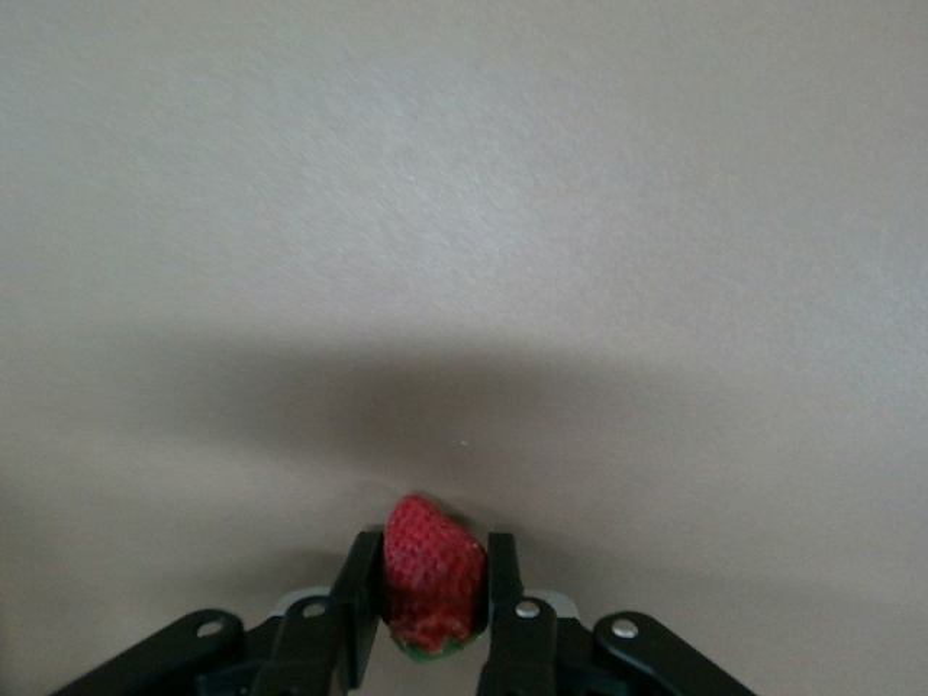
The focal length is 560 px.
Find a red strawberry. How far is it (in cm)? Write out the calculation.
Pixel: (428, 589)
Edge pixels: (434, 505), (434, 656)
Span in the image = 656 − 505 = 151 px
Physical span ≈ 3.6 cm
Distance = focal length × physical span ÷ span in the image = 560 × 3.6 ÷ 151 = 13.4 cm
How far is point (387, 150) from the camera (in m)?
0.15
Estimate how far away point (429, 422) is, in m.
0.16
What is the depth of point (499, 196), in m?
0.15
